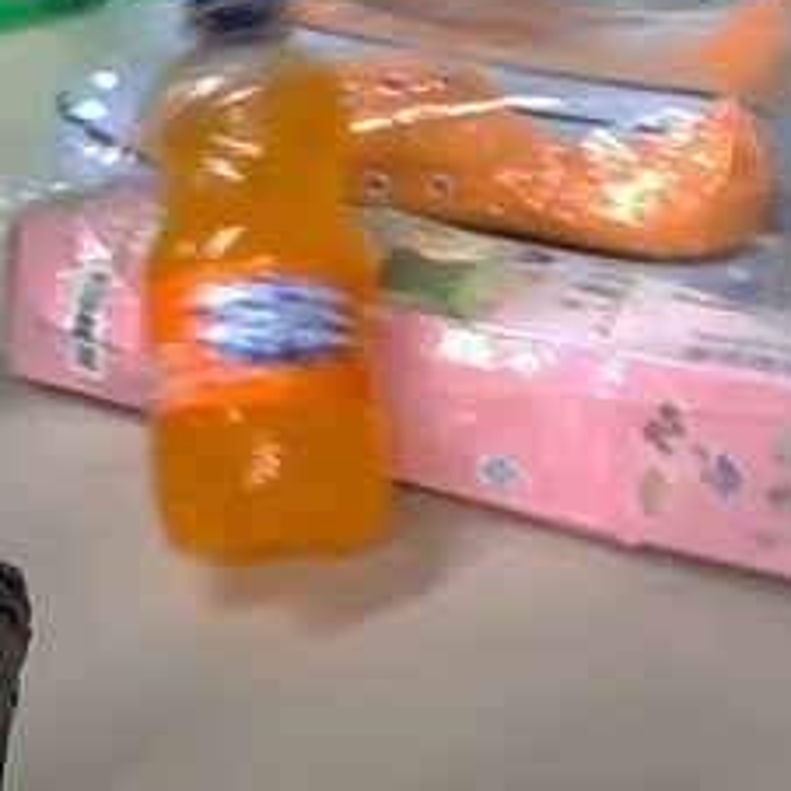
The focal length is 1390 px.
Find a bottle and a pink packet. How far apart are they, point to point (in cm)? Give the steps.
Bottle: pixel (260, 264), depth ≈ 33.3 cm
Pink packet: pixel (593, 397), depth ≈ 34.8 cm
Offset across the image ≈ 8.8 cm
Depth offset = 34.8 − 33.3 = 1.5 cm
Straight-line distance = √(offset across the image² + depth offset²) = √(8.8² + 1.5²) = 8.9 cm
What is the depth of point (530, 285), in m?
0.368
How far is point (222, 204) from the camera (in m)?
0.343
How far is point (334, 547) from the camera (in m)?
0.359
